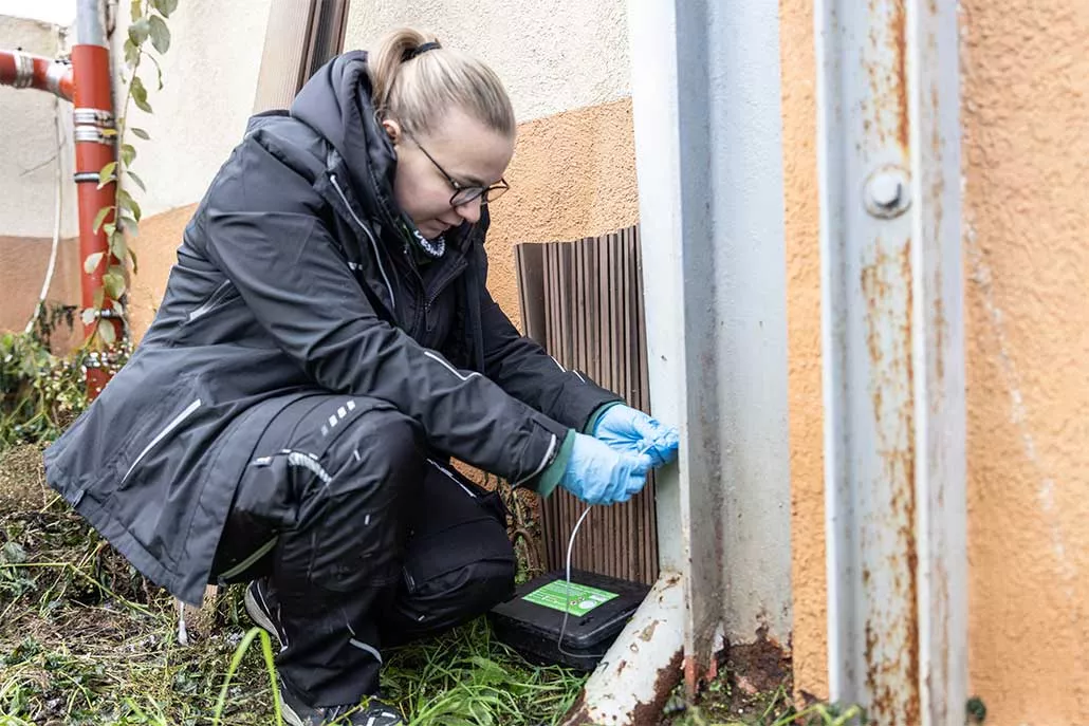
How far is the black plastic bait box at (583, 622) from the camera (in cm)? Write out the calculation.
Edges: (488, 617), (649, 587)
Physical size: about 34.0 cm
Size in the image = sqrt((649 - 488)^2 + (617 - 587)^2) = 164 px
Focal length: about 900 px
Depth = focal length * physical size / size in the image = 900 * 34.0 / 164 = 186.6 cm
